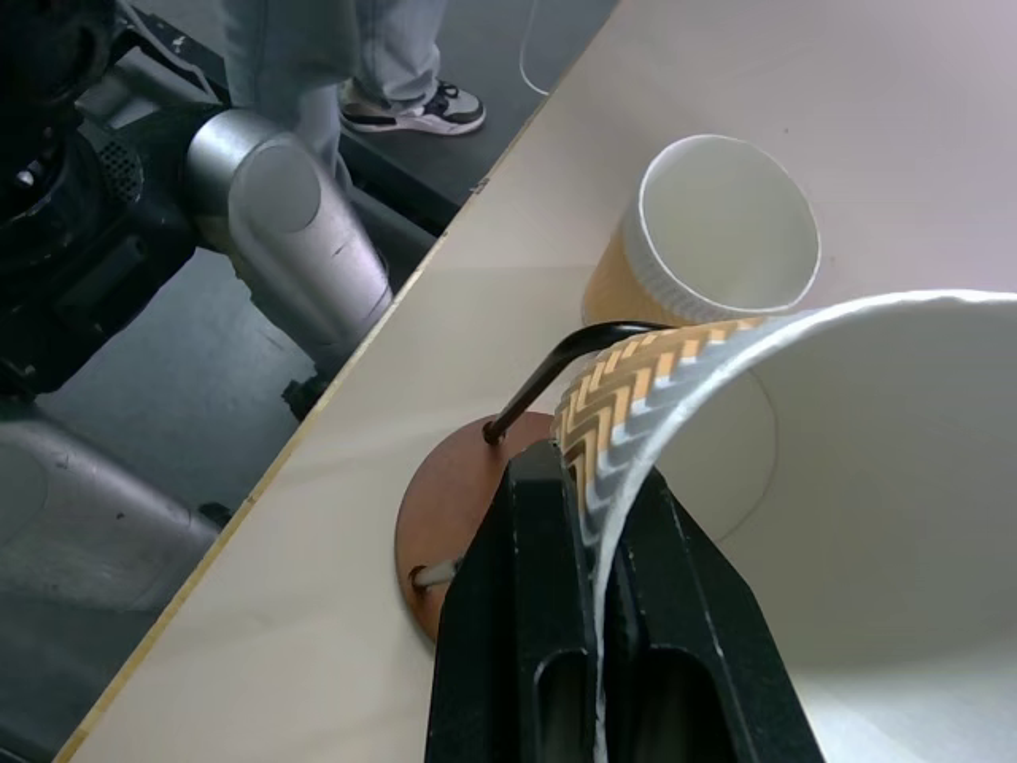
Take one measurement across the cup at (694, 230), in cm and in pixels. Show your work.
Actual span ≈ 7.4 cm
Edge pixels: (615, 230), (815, 230)
Span in pixels = 815 - 615 = 200 px
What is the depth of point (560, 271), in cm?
30.4
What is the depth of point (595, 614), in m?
0.064
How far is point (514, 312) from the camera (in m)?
0.292
